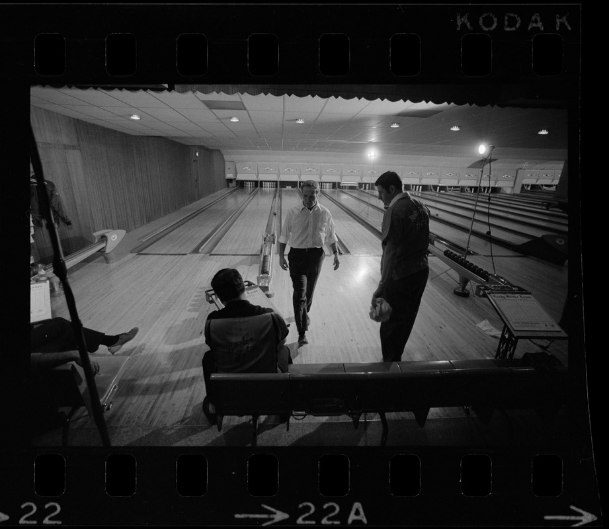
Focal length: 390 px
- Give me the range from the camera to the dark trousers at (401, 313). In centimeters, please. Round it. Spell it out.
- three hundred seventeen centimetres
